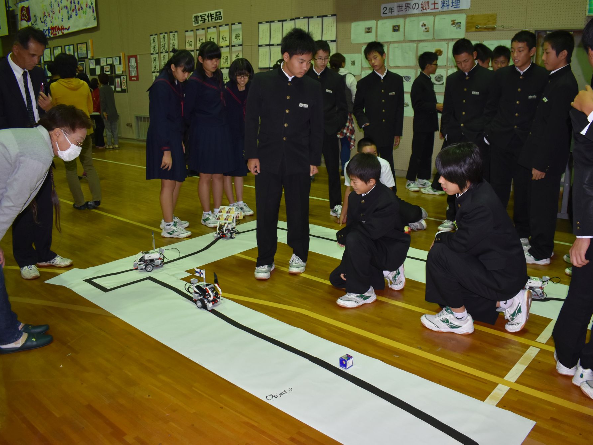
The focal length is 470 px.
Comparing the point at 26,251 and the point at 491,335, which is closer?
the point at 491,335

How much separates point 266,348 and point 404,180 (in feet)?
16.3

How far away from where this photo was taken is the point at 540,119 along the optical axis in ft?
11.2

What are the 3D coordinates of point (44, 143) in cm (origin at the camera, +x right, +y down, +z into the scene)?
(-114, -36, 218)

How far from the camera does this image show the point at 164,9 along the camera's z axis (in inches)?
403

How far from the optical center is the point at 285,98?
3248mm

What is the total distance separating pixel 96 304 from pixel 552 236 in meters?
3.29

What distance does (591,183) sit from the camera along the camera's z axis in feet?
6.00

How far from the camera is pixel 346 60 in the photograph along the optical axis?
7.58 meters

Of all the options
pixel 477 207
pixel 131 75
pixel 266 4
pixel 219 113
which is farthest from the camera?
pixel 131 75

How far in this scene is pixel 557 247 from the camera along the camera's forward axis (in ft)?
13.0

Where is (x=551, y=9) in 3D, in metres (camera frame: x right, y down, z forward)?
(2.98, -2.49, 5.44)

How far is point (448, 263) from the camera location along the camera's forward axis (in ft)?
8.20

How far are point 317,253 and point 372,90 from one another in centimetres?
219

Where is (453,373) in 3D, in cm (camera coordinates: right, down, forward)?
(75, 72, 225)

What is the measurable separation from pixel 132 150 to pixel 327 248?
7690 mm

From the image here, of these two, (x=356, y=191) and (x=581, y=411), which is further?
(x=356, y=191)

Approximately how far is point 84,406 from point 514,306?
2224 mm

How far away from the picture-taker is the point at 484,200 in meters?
2.39

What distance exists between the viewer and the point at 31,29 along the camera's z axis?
3.19 meters

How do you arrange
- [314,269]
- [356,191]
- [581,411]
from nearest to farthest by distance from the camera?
[581,411], [356,191], [314,269]

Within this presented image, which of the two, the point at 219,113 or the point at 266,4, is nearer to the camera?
the point at 219,113

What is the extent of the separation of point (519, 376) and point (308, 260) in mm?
1924
